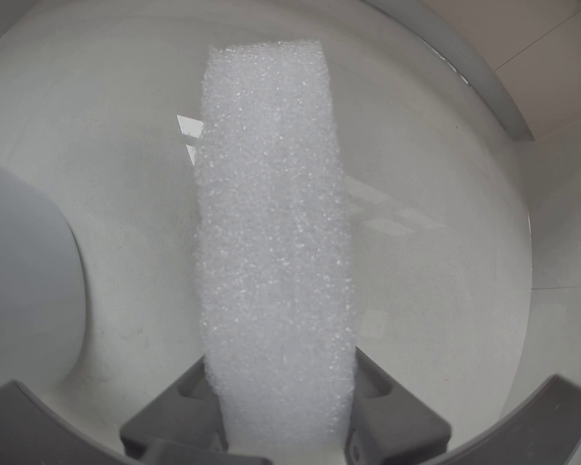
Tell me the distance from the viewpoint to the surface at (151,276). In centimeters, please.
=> Looks like 12.7 centimeters.
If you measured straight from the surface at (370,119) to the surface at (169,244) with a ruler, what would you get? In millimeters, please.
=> Estimated: 261 millimeters.
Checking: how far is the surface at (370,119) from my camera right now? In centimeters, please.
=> Around 21.8 centimeters.
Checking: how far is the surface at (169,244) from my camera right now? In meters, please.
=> That's 0.135 meters.
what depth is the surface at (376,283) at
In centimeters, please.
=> Approximately 18.6 centimeters.
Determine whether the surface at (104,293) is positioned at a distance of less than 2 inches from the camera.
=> no
